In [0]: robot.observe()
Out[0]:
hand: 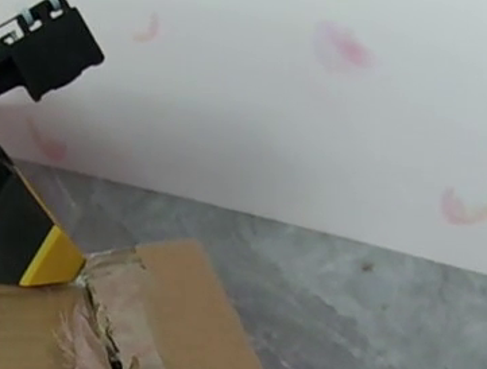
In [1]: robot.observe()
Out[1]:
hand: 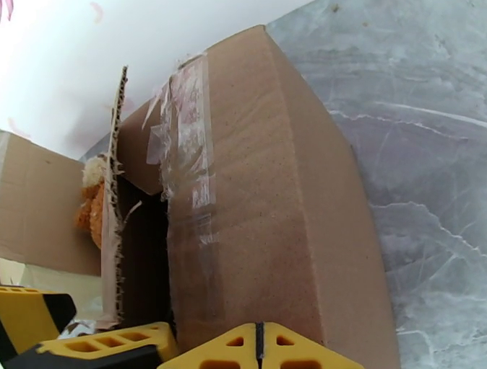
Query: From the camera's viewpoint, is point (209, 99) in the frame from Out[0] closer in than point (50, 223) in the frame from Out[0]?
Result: no
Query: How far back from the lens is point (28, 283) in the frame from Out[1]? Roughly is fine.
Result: 11in
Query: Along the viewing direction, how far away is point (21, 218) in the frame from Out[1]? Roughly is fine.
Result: 11in
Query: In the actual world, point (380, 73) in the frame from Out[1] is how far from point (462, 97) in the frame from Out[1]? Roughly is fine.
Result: 4in
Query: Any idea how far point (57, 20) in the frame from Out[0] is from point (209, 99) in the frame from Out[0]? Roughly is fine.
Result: 13in
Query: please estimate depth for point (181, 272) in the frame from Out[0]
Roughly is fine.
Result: 12in
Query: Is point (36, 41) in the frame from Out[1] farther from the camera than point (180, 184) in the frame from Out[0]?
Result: no
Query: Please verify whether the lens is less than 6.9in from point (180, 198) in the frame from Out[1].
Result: yes
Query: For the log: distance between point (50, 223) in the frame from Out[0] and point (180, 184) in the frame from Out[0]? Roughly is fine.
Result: 15in
